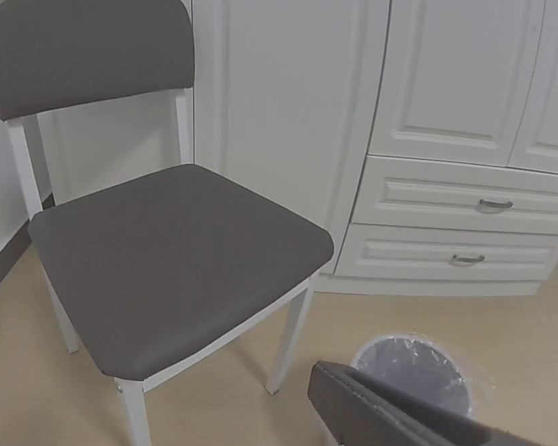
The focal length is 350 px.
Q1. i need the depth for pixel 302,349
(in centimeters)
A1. 90.8 centimeters.

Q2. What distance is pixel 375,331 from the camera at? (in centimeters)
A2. 99.9 centimeters.

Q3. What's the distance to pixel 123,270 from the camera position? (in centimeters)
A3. 41.6 centimeters.

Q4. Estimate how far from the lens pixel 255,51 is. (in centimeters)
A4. 67.7 centimeters.

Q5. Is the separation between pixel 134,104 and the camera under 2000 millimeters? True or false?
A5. True.

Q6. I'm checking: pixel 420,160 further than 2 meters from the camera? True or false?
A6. False.

